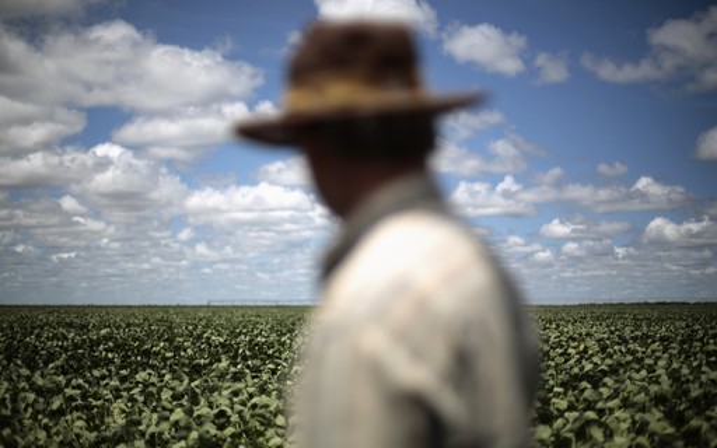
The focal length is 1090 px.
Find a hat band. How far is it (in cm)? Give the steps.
Position in the image: (346, 95)
Endpoints: (284, 98), (423, 93)
Size in the image = sqrt((423 - 284)^2 + (98 - 93)^2) = 139 px
Actual size: about 18.6 cm
Depth = focal length * actual size / size in the image = 1090 * 18.6 / 139 = 145.9 cm
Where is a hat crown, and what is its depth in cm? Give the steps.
Position in the image: (357, 56)
Endpoints: (294, 56), (418, 58)
Size in the image = sqrt((418 - 294)^2 + (58 - 56)^2) = 124 px
Actual size: about 16.7 cm
Depth = focal length * actual size / size in the image = 1090 * 16.7 / 124 = 146.8 cm
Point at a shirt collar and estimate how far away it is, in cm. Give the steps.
Position in the image: (381, 209)
Endpoints: (324, 259), (430, 178)
Size in the image = sqrt((430 - 324)^2 + (259 - 178)^2) = 133 px
Actual size: about 18.0 cm
Depth = focal length * actual size / size in the image = 1090 * 18.0 / 133 = 147.5 cm
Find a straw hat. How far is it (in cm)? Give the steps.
Position in the image: (352, 80)
Endpoints: (237, 128), (478, 94)
Size in the image = sqrt((478 - 237)^2 + (128 - 94)^2) = 243 px
Actual size: about 33.0 cm
Depth = focal length * actual size / size in the image = 1090 * 33.0 / 243 = 148.0 cm
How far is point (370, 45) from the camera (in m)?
1.47
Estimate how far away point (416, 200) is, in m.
1.45
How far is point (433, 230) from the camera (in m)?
1.41
